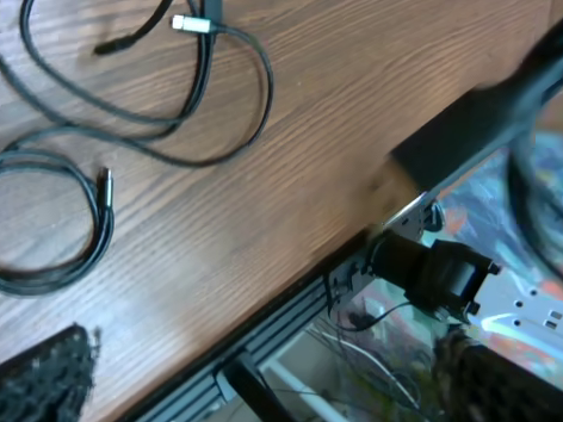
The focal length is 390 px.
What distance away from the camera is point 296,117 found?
0.404 m

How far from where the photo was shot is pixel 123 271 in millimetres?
331

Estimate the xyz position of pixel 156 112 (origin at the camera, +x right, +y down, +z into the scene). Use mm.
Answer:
(-100, -79, 308)

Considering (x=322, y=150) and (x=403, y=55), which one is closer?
(x=322, y=150)

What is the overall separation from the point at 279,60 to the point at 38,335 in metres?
0.317

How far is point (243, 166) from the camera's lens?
38.0 centimetres

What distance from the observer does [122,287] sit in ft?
1.099

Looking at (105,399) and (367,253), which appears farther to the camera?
(367,253)

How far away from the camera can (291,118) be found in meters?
0.399

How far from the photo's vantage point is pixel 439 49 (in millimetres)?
530

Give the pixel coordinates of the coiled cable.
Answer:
[31,222]

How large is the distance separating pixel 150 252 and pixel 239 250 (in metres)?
0.098

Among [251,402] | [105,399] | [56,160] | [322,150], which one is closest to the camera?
[56,160]

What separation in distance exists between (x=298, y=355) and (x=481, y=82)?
1.430 metres

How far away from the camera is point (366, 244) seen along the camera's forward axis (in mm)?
511

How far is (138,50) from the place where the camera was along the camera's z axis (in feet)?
0.933

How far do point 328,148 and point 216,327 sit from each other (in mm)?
237

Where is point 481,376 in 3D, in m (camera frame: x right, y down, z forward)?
(0.040, 0.033, 0.079)
